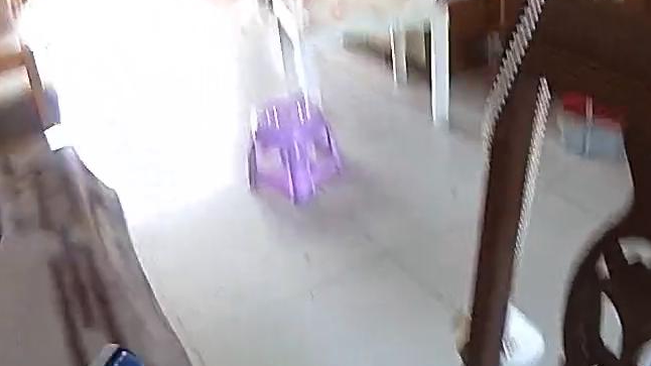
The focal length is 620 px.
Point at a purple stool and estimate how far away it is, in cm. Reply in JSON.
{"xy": [287, 126], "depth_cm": 188.6}
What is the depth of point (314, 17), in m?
2.10
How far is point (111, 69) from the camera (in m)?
3.14
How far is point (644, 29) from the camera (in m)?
0.42
